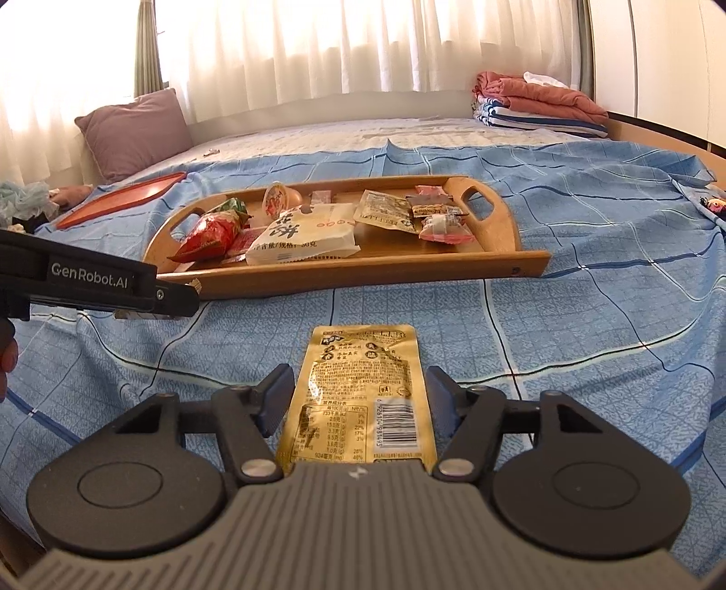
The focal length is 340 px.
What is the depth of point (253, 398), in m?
0.091
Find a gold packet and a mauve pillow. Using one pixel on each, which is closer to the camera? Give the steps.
Gold packet: pixel (381, 209), depth: about 32.6 cm
Mauve pillow: pixel (127, 138), depth: about 115.6 cm
Comparison: 32.6 < 115.6
Closer: gold packet
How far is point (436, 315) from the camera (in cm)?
22.5
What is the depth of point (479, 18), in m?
1.208
